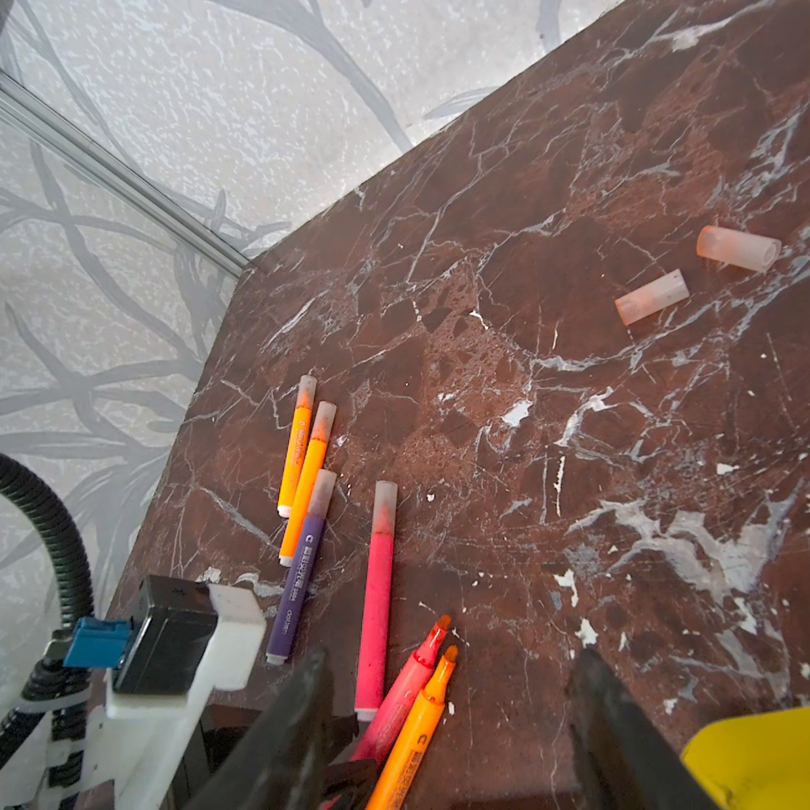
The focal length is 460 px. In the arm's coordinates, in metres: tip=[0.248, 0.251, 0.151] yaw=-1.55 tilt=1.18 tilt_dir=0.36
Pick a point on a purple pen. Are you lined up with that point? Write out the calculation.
Purple pen: at (316, 516)
Going straight down, the gripper lands at: (656, 700)
Gap right in the picture ≈ -0.222 m
Gap up in the picture ≈ 0.124 m
Picture right, in the arm's axes = (cos(yaw), sin(yaw)) = (cos(-1.55), sin(-1.55)) = (0.021, -1.000)
Picture up, in the arm's axes = (-sin(yaw), cos(yaw)) = (1.000, 0.021)
Move = gap right × picture right + gap up × picture up = -0.222 × (0.021, -1.000) + 0.124 × (1.000, 0.021) = (0.119, 0.225) m
New position = tip + move = (0.248, 0.251) + (0.119, 0.225) = (0.367, 0.476) m
Length of the move = √(0.119² + 0.225²) = 0.255 m
Lined up (within 0.02 m)? 0.255 ≥ 0.02, so no
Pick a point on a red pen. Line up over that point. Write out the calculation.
Red pen: at (379, 740)
Going straight down, the gripper lands at: (656, 700)
Gap right in the picture ≈ -0.143 m
Gap up in the picture ≈ -0.013 m
Picture right, in the arm's axes = (cos(yaw), sin(yaw)) = (cos(-1.55), sin(-1.55)) = (0.021, -1.000)
Picture up, in the arm's axes = (-sin(yaw), cos(yaw)) = (1.000, 0.021)
Move = gap right × picture right + gap up × picture up = -0.143 × (0.021, -1.000) + (-0.013) × (1.000, 0.021) = (-0.016, 0.143) m
New position = tip + move = (0.248, 0.251) + (-0.016, 0.143) = (0.232, 0.394) m
Length of the move = √((-0.016)² + 0.143²) = 0.144 m
Lined up already (within 0.02 m)? 0.144 ≥ 0.02, so no
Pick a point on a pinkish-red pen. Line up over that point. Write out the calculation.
Pinkish-red pen: at (370, 687)
Going straight down, the gripper lands at: (656, 700)
Gap right in the picture ≈ -0.153 m
Gap up in the picture ≈ 0.011 m
Picture right, in the arm's axes = (cos(yaw), sin(yaw)) = (cos(-1.55), sin(-1.55)) = (0.021, -1.000)
Picture up, in the arm's axes = (-sin(yaw), cos(yaw)) = (1.000, 0.021)
Move = gap right × picture right + gap up × picture up = -0.153 × (0.021, -1.000) + 0.011 × (1.000, 0.021) = (0.008, 0.153) m
New position = tip + move = (0.248, 0.251) + (0.008, 0.153) = (0.256, 0.404) m
Length of the move = √(0.008² + 0.153²) = 0.153 m
Lined up already (within 0.02 m)? 0.153 ≥ 0.02, so no
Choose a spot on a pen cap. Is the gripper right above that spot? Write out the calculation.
Pen cap: at (388, 491)
Going straight down, the gripper lands at: (656, 700)
Gap right in the picture ≈ -0.149 m
Gap up in the picture ≈ 0.124 m
Picture right, in the arm's axes = (cos(yaw), sin(yaw)) = (cos(-1.55), sin(-1.55)) = (0.021, -1.000)
Picture up, in the arm's axes = (-sin(yaw), cos(yaw)) = (1.000, 0.021)
Move = gap right × picture right + gap up × picture up = -0.149 × (0.021, -1.000) + 0.124 × (1.000, 0.021) = (0.121, 0.152) m
New position = tip + move = (0.248, 0.251) + (0.121, 0.152) = (0.369, 0.403) m
Length of the move = √(0.121² + 0.152²) = 0.194 m
Lined up (within 0.02 m)? 0.194 ≥ 0.02, so no
